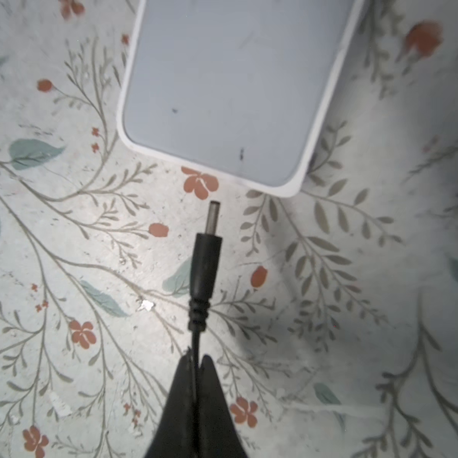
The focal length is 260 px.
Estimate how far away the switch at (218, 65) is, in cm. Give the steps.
Actual size ≈ 7.0 cm
Edges: (131, 37), (330, 101)
Size in the image = sqrt((330 - 131)^2 + (101 - 37)^2) = 209 px
Distance from the camera = focal length * actual size / size in the image = 260 * 7.0 / 209 = 8.7 cm
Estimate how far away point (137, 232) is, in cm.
12.1
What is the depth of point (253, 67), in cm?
8.4
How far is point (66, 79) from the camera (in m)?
0.119
